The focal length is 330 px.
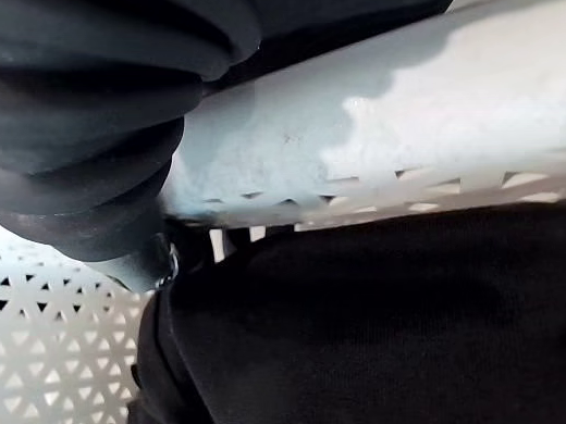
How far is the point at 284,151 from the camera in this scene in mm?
74

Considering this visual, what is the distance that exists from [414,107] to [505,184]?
0.027 m

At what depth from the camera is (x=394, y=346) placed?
80 mm

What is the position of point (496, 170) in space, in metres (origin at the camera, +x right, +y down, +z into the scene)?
(0.041, -0.008, 0.064)

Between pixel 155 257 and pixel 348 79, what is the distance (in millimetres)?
64

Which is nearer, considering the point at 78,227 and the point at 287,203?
the point at 78,227

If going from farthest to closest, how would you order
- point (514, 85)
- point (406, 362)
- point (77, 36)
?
point (406, 362) → point (514, 85) → point (77, 36)

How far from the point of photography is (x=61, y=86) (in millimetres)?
36

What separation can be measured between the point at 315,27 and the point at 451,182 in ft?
0.137

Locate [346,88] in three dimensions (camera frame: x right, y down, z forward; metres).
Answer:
(0.012, -0.024, 0.065)

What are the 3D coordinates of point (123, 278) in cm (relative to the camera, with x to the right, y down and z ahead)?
(-4.3, 1.8, 8.6)

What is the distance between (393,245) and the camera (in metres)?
0.087

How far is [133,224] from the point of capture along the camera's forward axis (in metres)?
0.074

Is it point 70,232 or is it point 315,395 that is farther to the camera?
point 315,395

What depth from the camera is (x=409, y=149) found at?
0.064 metres

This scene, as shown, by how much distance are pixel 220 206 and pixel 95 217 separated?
0.034 m

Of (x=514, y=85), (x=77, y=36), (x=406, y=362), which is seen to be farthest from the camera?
(x=406, y=362)

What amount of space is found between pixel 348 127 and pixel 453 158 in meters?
0.020

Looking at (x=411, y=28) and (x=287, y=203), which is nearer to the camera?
(x=411, y=28)

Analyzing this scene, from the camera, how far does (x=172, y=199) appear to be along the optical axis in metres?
0.091

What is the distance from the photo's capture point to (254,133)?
75 millimetres

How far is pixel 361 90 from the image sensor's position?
0.210 feet
